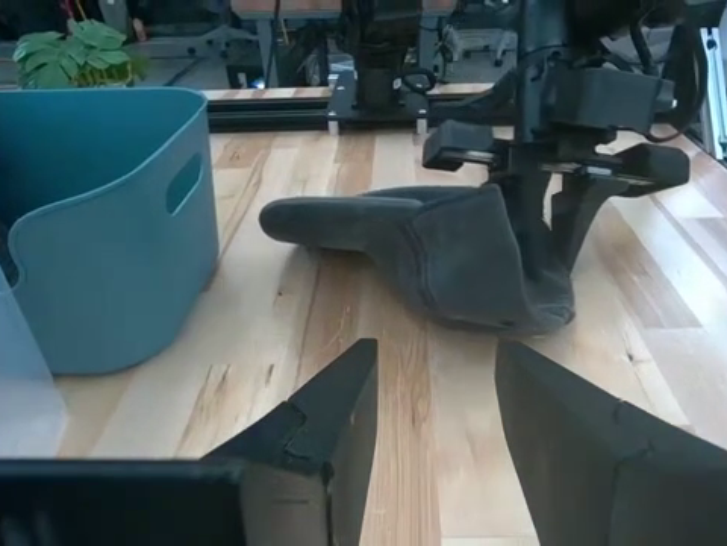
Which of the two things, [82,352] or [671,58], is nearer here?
[82,352]

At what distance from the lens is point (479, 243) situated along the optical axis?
10.10 inches

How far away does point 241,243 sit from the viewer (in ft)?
1.356

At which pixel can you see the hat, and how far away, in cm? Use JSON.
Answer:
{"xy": [468, 260], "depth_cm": 26.1}

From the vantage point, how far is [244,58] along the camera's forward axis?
2547 mm

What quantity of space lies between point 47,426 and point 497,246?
0.254m

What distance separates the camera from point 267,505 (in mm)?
40

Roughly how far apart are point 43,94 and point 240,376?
249 mm

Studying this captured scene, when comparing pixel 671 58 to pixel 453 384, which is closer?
pixel 453 384

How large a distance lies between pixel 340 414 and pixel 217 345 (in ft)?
0.870

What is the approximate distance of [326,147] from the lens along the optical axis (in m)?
0.571

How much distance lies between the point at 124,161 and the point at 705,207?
48.8cm

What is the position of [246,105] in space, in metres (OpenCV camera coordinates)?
(-0.153, -0.220, 0.657)

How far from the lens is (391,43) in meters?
0.561

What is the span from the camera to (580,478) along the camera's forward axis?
66 millimetres

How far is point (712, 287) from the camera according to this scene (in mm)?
330

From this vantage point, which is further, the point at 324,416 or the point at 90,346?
the point at 90,346

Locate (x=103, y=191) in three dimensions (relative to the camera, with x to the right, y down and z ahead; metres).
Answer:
(-0.119, -0.037, 0.233)
